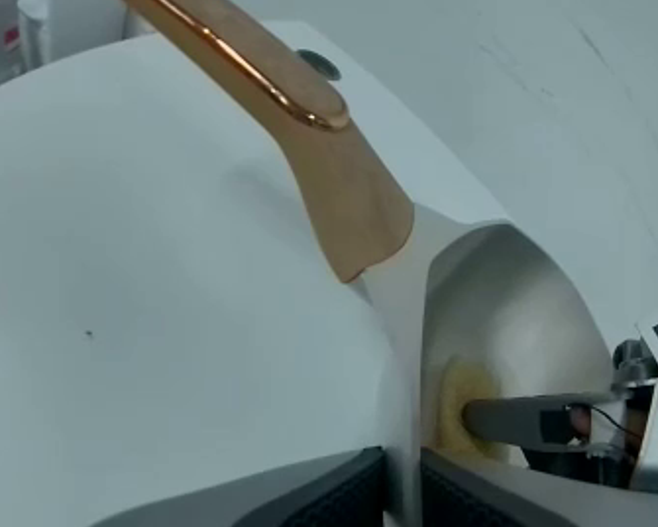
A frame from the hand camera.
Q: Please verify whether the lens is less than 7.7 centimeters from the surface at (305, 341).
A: no
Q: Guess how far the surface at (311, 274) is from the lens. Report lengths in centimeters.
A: 20.6
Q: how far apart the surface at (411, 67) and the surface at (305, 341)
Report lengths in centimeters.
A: 64.3
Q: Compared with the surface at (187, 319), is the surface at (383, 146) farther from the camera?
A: yes
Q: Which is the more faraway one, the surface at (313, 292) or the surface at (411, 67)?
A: surface at (411, 67)
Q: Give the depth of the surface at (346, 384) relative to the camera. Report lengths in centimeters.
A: 17.6
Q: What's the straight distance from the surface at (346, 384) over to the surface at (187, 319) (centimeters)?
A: 10.0
